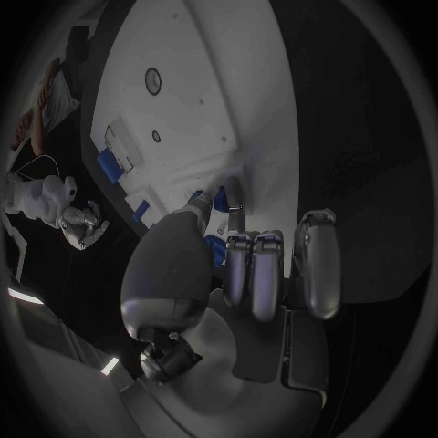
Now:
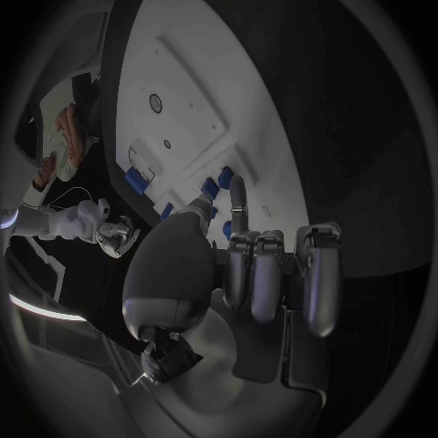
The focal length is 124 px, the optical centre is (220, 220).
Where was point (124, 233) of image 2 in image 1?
[91, 223]
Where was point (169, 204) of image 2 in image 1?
[144, 202]
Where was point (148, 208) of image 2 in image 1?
[120, 199]
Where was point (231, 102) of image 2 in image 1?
[252, 118]
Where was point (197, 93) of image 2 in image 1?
[214, 90]
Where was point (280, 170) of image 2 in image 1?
[282, 205]
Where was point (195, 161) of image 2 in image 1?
[187, 166]
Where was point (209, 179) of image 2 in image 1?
[200, 191]
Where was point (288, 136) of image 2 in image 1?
[300, 177]
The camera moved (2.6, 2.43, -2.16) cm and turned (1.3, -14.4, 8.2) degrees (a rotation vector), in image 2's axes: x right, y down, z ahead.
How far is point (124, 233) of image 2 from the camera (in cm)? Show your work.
Same point in image 1: (91, 223)
Lens distortion: too large to triangulate
Depth ≈ 31.6 cm
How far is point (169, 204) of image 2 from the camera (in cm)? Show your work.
Same point in image 1: (144, 202)
Lens distortion: too large to triangulate
Depth ≈ 27.2 cm
